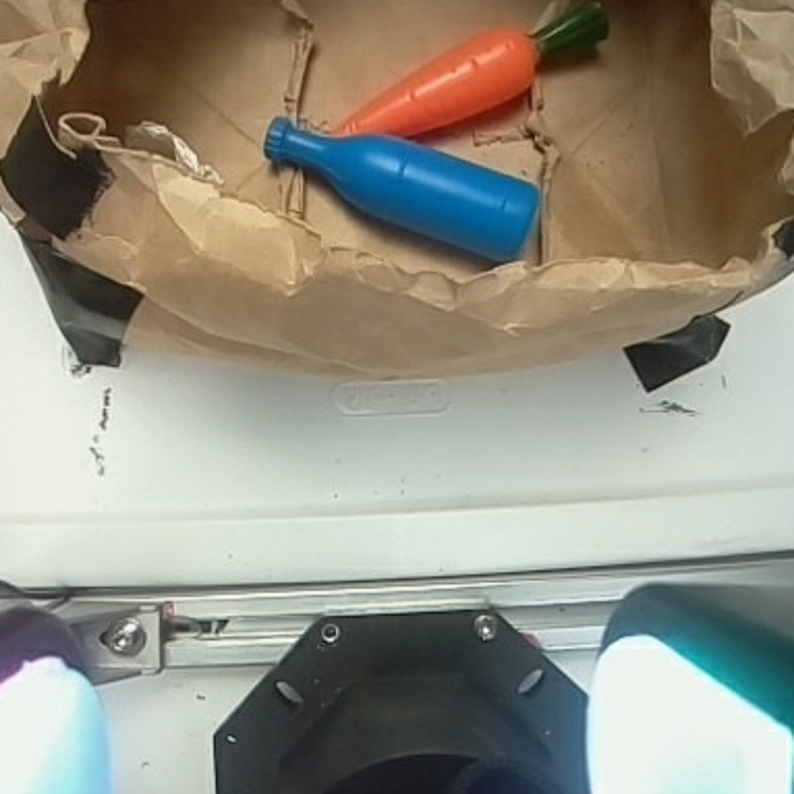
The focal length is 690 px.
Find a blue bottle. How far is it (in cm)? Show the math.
Pixel: (434, 193)
Opposite edges: (267, 132), (532, 229)
Apparent size = √((532 - 267)² + (229 - 132)²) = 282 px
True size ≈ 11.2 cm
Depth = focal length · true size / apparent size = 690 · 11.2 / 282 = 27.4 cm
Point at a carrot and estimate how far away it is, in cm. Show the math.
Pixel: (486, 69)
Opposite edges: (364, 132), (603, 12)
Apparent size = √((603 - 364)² + (132 - 12)²) = 267 px
True size ≈ 10.7 cm
Depth = focal length · true size / apparent size = 690 · 10.7 / 267 = 27.7 cm
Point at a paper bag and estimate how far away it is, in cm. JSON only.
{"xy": [135, 38], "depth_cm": 29.5}
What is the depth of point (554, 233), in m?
0.28
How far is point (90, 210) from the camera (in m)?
0.17
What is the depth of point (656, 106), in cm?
28.3
